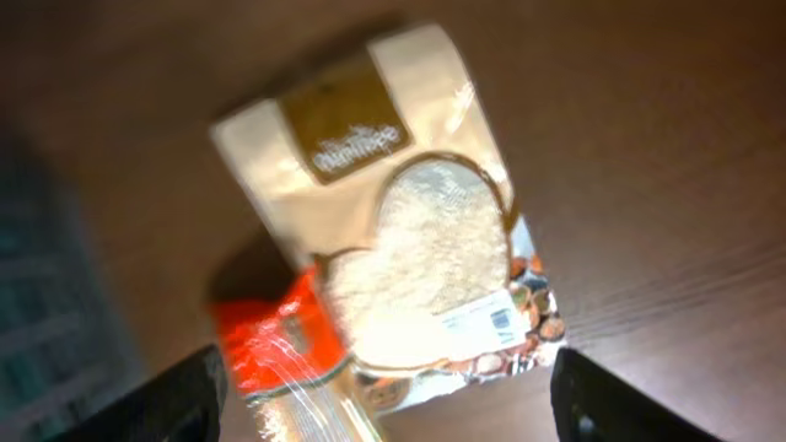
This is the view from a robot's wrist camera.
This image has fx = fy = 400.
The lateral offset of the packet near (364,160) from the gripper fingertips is 1.7 centimeters left.
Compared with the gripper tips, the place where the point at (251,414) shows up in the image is lower.
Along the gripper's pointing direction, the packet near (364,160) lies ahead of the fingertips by 17.2 centimeters.
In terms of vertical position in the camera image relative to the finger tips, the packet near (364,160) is further up.
